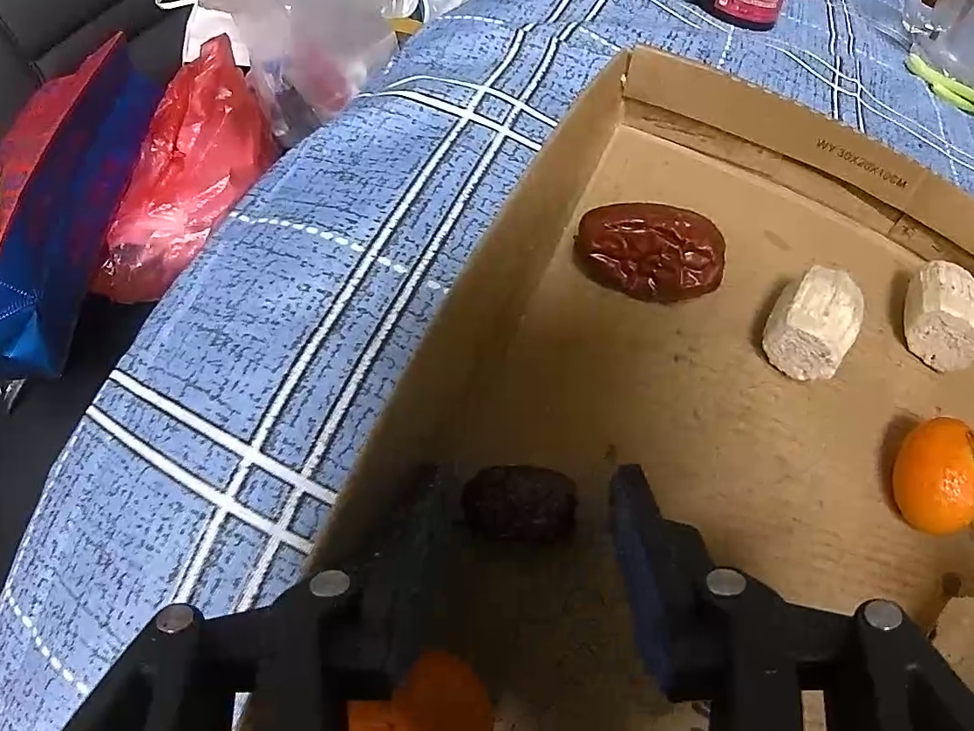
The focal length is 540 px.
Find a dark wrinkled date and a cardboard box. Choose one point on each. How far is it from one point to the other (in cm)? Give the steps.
Dark wrinkled date: pixel (664, 254), depth ≈ 14.5 cm
Cardboard box: pixel (533, 364), depth ≈ 15.0 cm
Offset in the image plane ≈ 4.8 cm
Depth offset = 15.0 - 14.5 = 0.5 cm
Straight-line distance = sqrt(offset in the image plane^2 + depth offset^2) = sqrt(4.8^2 + 0.5^2) = 4.8 cm
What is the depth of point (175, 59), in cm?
60.5
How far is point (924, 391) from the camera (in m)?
0.154
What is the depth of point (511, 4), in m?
0.234
